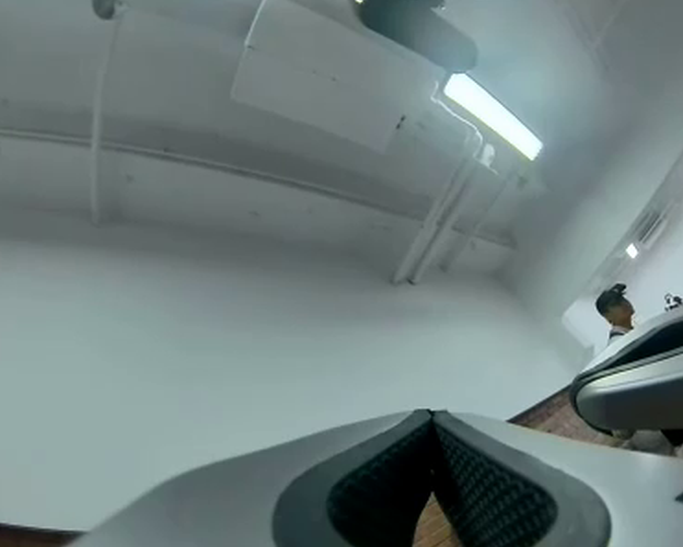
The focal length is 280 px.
> Am I right that pixel (317, 395) is closer to the camera than pixel (527, 78), or not?
yes
> Compute the norm of the vector from pixel (402, 286) to pixel (529, 203). Round it.
Around 2.1 m, point to point.
> Say the depth of pixel (529, 203). Round it.
It's roughly 2.9 m from the lens.
> What's the range from the camera to pixel (461, 157)? Round it.
1.8 m from the camera.
> Estimate depth: pixel (313, 48). Round it.
About 1.1 m from the camera.
